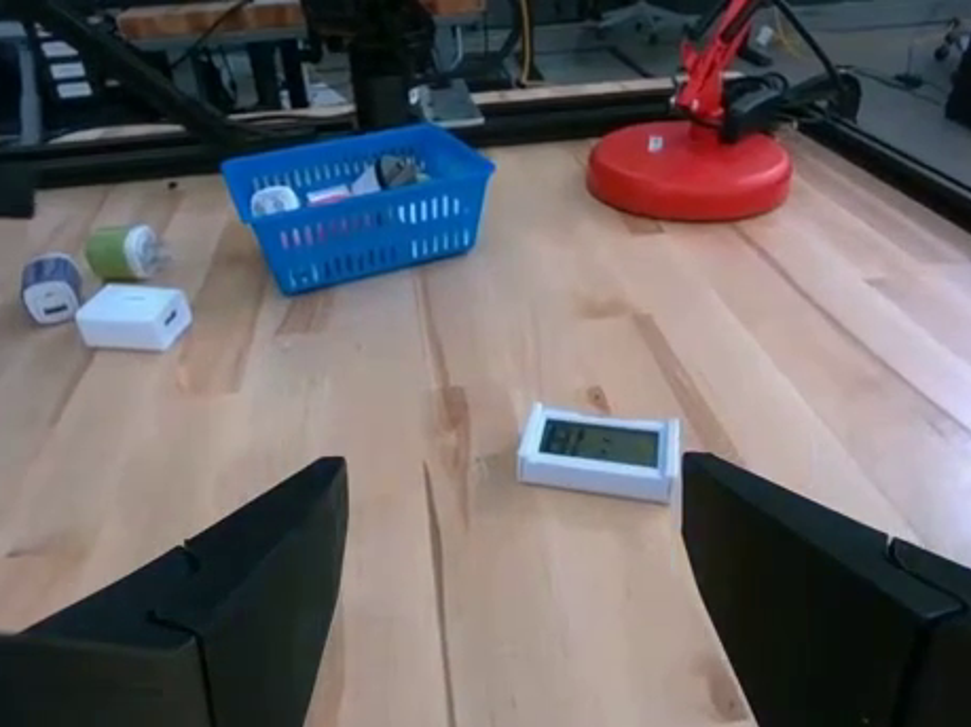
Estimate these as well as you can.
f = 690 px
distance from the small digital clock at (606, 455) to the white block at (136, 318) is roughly 25.7 cm
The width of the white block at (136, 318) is 3.7 cm.
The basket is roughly 13.9 cm across.
